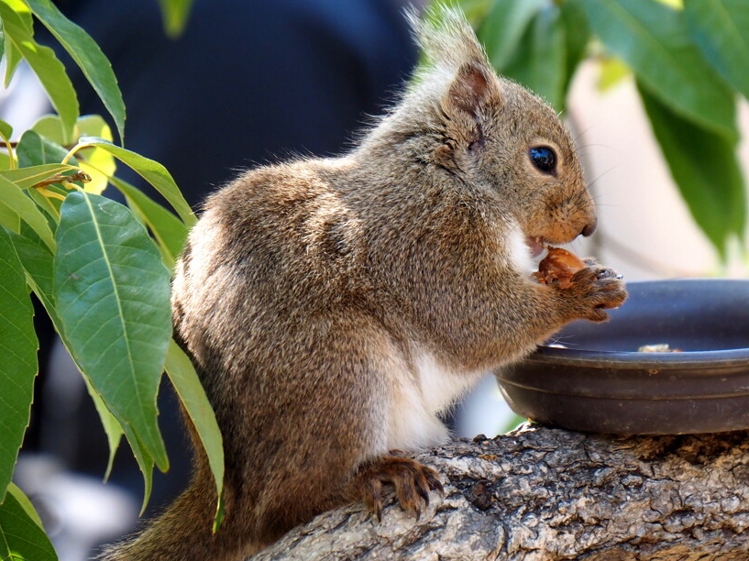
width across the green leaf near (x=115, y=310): 0.036 m
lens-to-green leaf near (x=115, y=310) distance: 0.470 m
